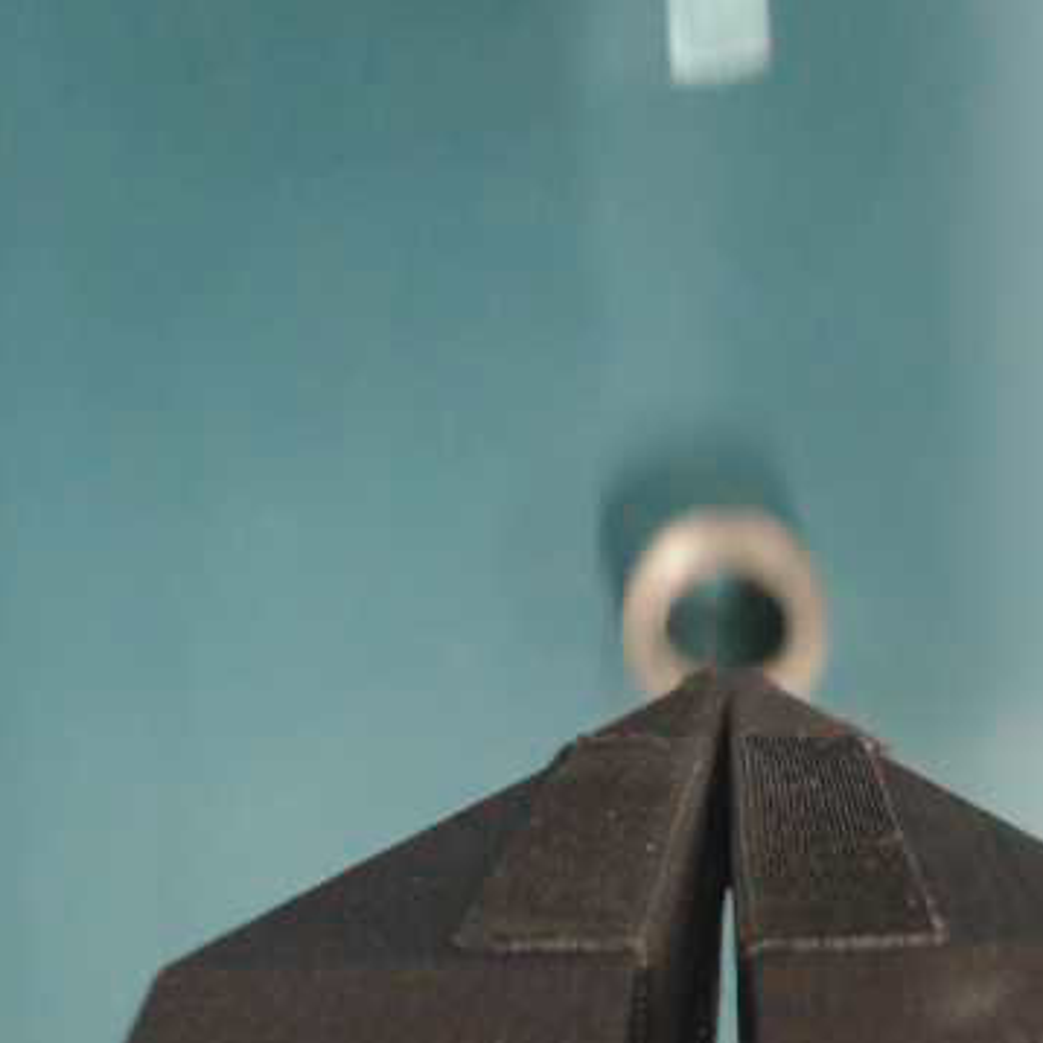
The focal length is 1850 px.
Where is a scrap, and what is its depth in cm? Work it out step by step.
Pixel: (718, 7)
Edges: (665, 16), (770, 16)
Span in pixels = 770 - 665 = 105 px
Physical span ~ 1.2 cm
Distance from the camera = focal length * physical span / span in pixels = 1850 * 1.2 / 105 = 21.1 cm
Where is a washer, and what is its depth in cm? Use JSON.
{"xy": [723, 537], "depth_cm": 21.0}
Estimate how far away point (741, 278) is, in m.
0.214
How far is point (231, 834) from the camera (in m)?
0.221
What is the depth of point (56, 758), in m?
0.220
